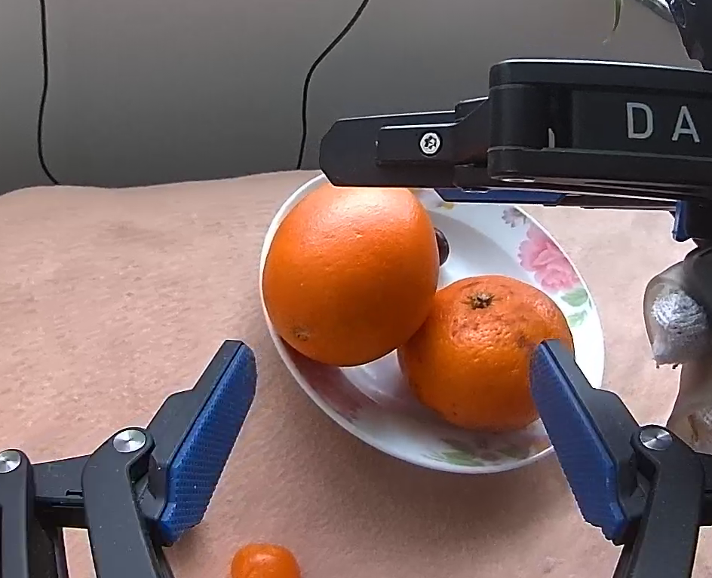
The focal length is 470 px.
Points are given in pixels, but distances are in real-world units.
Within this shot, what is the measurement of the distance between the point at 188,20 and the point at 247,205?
170 mm

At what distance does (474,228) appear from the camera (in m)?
0.267

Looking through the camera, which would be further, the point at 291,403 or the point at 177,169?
the point at 177,169

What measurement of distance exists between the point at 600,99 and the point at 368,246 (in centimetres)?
9.8

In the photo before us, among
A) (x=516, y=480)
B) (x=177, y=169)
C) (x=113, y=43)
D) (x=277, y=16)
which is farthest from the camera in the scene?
(x=177, y=169)

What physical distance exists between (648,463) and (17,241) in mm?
259

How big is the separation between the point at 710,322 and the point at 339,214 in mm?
118

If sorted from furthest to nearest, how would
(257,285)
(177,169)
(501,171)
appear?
1. (177,169)
2. (257,285)
3. (501,171)

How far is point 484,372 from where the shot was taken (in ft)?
0.523

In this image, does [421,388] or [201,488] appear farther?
[421,388]

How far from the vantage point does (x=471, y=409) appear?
0.537 ft

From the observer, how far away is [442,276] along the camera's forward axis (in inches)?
10.18

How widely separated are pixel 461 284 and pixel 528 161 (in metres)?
0.130

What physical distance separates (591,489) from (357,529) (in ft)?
0.382

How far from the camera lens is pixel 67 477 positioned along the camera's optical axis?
7.3 centimetres

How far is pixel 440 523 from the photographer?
0.176 metres

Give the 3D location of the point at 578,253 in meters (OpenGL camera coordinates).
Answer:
(0.165, 0.023, -0.316)

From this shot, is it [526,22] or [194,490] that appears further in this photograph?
[526,22]

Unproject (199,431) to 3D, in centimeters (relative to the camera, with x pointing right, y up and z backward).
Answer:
(-3.1, -2.9, -8.7)

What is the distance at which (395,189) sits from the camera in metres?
0.168

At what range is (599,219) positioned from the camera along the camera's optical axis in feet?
1.167

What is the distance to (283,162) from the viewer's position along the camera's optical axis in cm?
45.2

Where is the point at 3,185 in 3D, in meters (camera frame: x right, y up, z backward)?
(-0.320, 0.078, -0.321)
